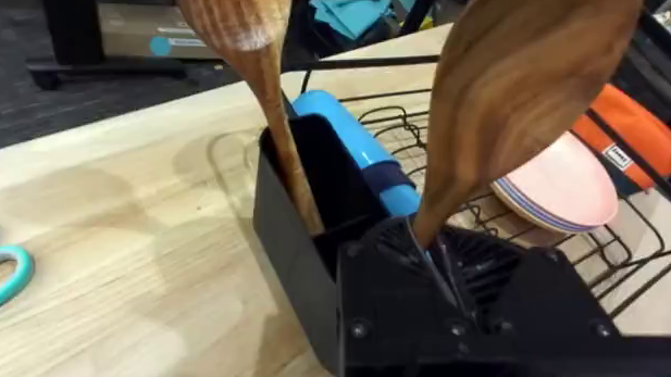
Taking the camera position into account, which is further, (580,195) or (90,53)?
(90,53)

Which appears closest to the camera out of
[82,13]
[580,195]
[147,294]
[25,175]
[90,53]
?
[147,294]

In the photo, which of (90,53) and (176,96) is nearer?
(90,53)

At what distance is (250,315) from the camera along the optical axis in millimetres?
301

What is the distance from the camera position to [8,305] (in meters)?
0.252

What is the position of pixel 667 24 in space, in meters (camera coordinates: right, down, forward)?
(1.216, -0.601, 1.470)

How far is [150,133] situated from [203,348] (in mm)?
206

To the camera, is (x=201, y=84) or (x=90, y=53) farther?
(x=201, y=84)

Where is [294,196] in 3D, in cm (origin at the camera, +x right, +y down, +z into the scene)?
(-2.7, 0.5, 26.1)

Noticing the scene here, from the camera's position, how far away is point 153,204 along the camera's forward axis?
1.079 ft

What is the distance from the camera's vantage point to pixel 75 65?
1.408m

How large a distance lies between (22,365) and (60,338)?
0.022m

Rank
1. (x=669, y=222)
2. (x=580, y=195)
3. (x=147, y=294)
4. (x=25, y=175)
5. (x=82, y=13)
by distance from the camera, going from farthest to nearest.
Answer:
(x=82, y=13), (x=669, y=222), (x=580, y=195), (x=25, y=175), (x=147, y=294)

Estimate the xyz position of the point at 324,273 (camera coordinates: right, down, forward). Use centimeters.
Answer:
(-0.6, 4.4, 20.3)

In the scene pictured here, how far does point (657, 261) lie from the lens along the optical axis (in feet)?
1.687

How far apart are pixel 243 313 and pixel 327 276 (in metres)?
0.128

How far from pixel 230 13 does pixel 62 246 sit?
0.211 metres

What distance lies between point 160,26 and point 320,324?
1.659 m

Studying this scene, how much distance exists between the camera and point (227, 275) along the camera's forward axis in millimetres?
314

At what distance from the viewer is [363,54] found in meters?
0.591

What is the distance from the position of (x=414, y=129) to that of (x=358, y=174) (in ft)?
0.855

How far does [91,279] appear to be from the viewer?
27.8 cm

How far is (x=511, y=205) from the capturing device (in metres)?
0.423
